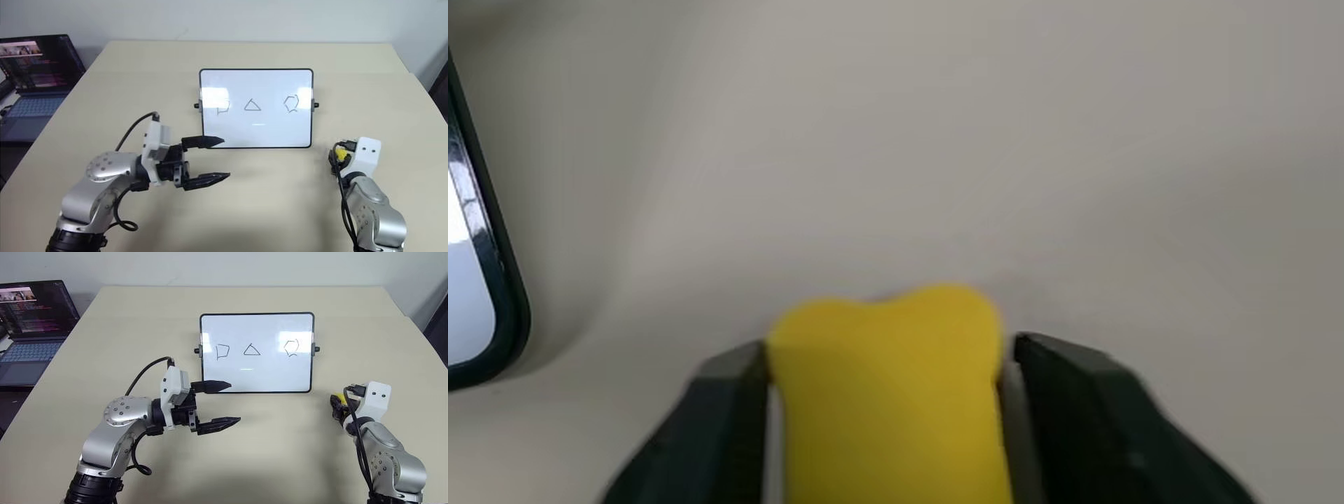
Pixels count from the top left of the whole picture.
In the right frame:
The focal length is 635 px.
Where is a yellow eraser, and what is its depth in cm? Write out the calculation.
Location: (890, 466)
Edge pixels: (784, 490), (1010, 487)
Span in the image = sqrt((1010 - 784)^2 + (490 - 487)^2) = 226 px
Physical span ≈ 3.1 cm
Distance = focal length * physical span / span in the image = 635 * 3.1 / 226 = 8.7 cm
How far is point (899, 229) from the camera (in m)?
0.123
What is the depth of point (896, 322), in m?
0.099
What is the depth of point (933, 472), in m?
0.087
